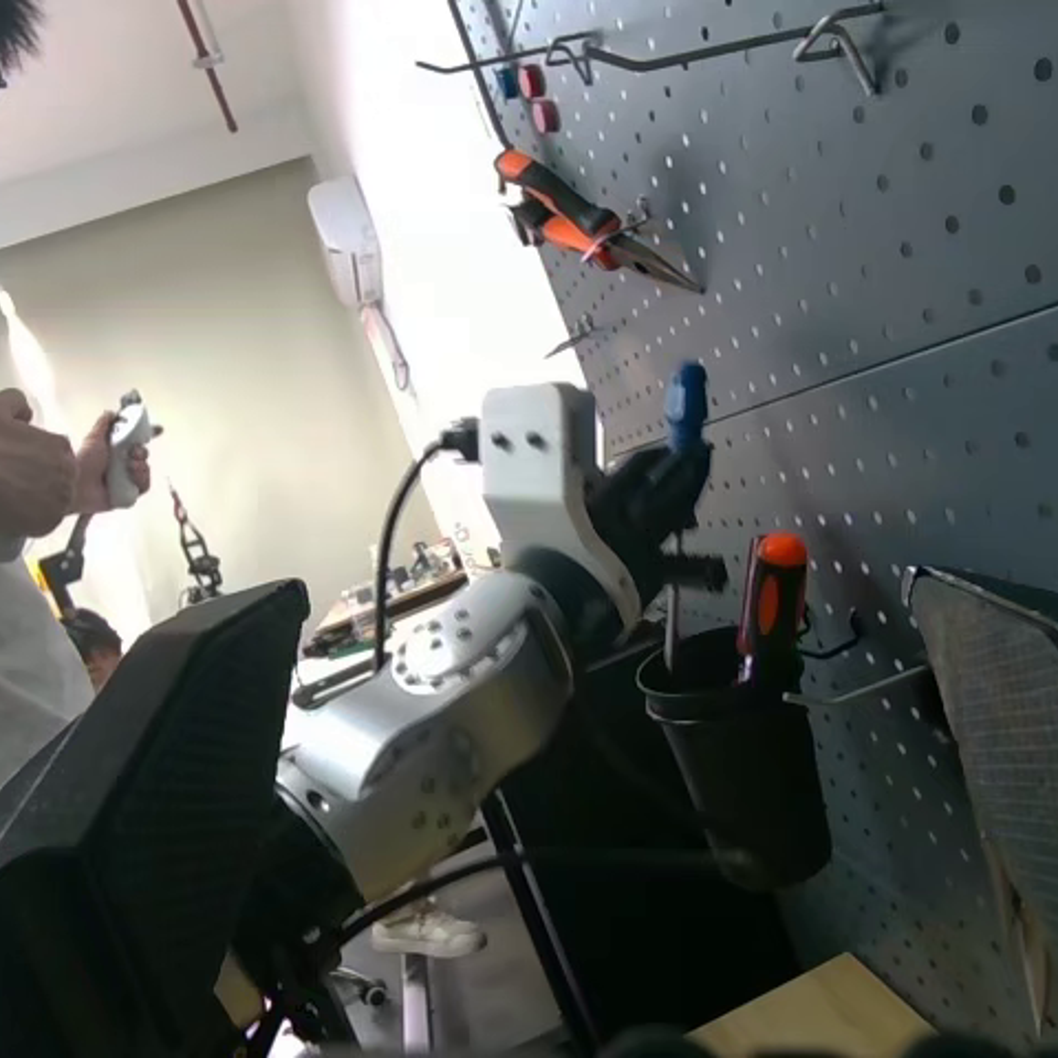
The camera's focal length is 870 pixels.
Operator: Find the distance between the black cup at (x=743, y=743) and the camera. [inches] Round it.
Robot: 16 in.
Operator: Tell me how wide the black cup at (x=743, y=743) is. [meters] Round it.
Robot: 0.07 m.
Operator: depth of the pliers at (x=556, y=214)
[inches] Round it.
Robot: 20 in.
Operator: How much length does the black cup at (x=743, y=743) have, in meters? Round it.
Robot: 0.13 m.
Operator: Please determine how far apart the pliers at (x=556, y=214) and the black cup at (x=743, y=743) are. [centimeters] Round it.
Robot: 31 cm.
